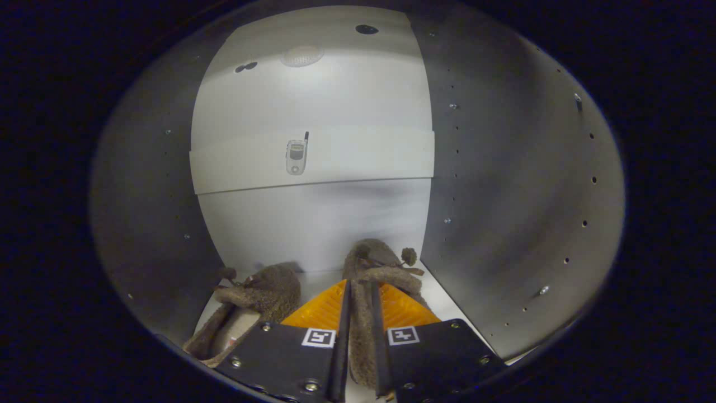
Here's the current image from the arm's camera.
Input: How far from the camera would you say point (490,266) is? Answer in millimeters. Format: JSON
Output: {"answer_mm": 132}
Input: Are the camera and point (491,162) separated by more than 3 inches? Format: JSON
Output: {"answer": true}
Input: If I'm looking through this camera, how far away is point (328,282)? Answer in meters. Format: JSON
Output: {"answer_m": 0.240}
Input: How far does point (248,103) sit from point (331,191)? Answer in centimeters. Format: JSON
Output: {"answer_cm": 18.1}
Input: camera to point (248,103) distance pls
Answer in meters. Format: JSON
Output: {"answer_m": 0.163}
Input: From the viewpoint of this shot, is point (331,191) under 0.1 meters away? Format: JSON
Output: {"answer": false}
